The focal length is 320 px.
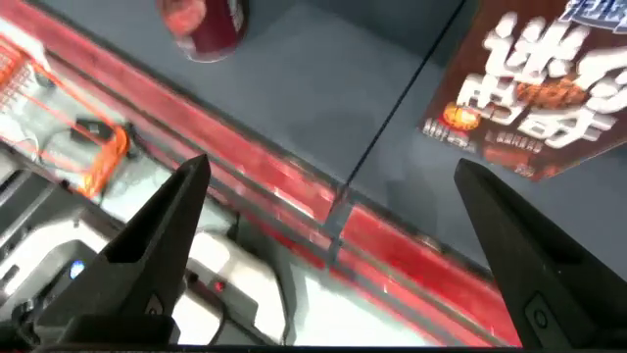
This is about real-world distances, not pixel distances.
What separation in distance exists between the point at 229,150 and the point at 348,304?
96.2 cm

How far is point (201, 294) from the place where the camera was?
0.339 m

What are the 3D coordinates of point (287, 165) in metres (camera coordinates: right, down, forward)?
(-0.018, -0.008, 0.241)

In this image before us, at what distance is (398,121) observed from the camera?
240mm

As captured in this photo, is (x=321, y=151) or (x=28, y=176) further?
(x=28, y=176)

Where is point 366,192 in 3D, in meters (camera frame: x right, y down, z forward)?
(0.040, 0.012, 0.232)

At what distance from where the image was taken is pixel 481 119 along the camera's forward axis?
18.6 centimetres

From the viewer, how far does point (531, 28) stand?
4.77 inches

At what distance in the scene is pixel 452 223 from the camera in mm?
222

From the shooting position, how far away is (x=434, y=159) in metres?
0.232

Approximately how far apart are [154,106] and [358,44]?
0.186m

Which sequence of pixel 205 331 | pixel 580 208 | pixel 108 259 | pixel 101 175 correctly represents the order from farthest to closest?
pixel 101 175 > pixel 205 331 > pixel 580 208 > pixel 108 259

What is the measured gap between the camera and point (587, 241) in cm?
21.2

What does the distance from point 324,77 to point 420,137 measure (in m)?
0.088

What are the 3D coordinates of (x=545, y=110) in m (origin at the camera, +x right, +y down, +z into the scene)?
(0.115, -0.032, 0.156)

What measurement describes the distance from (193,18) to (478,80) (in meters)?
0.187

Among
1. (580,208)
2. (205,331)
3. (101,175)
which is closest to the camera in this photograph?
(580,208)

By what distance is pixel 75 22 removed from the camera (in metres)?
0.279

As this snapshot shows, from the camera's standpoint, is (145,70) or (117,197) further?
(117,197)

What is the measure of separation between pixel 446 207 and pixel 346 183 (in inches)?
2.83

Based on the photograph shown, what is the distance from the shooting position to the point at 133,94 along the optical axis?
29.1 cm

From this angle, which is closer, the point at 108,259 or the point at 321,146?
the point at 108,259

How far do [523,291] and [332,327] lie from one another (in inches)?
43.79
